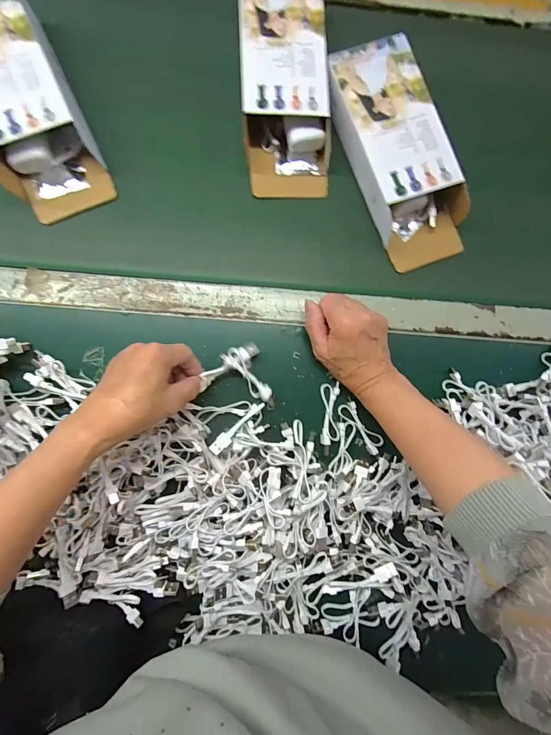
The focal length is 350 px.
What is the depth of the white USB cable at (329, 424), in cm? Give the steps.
Edges: (330, 383), (328, 455)
True size ≈ 8.1 cm
Apparent size = √((330 − 328)² + (455 − 383)²) = 72 px
Depth = focal length × true size / apparent size = 350 × 8.1 / 72 = 39.4 cm
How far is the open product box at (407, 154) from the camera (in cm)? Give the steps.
Edges: (356, 45), (444, 259)
True size ≈ 27.6 cm
Apparent size = √((444 − 356)² + (259 − 45)²) = 231 px
Depth = focal length × true size / apparent size = 350 × 27.6 / 231 = 41.8 cm
